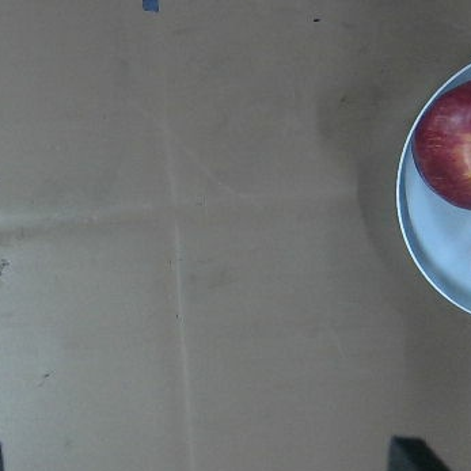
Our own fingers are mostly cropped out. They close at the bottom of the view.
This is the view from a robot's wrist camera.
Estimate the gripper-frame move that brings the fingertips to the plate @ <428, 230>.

0.174 m right, 0.028 m up, 0.261 m forward

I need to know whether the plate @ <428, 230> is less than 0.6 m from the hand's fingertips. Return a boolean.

True

